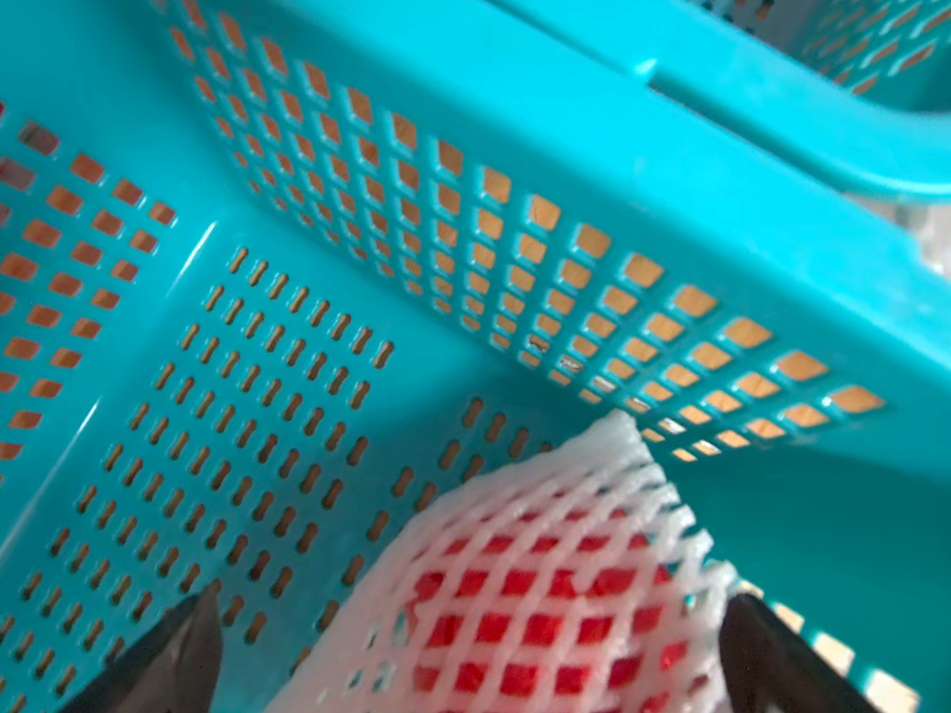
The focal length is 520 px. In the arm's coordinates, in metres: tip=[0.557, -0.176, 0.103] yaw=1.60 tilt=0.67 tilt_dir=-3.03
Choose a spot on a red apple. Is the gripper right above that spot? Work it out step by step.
Red apple: at (526, 633)
Going straight down, the gripper lands at: (482, 584)
Error right in the picture ≈ 0.010 m
Error up in the picture ≈ -0.008 m
Picture right, in the arm's axes = (cos(yaw), sin(yaw)) = (cos(1.60), sin(1.60)) = (-0.029, 1.000)
Picture up, in the arm's axes = (-sin(yaw), cos(yaw)) = (-1.000, -0.029)
Move = error right × picture right + error up × picture up = 0.010 × (-0.029, 1.000) + (-0.008) × (-1.000, -0.029) = (0.008, 0.010) m
Target = tip + move = (0.557, -0.176) + (0.008, 0.010) = (0.565, -0.166) m
Distance to move = √(0.008² + 0.010²) = 0.013 m
Lined up (within 0.02 m)? 0.013 < 0.02, so yes
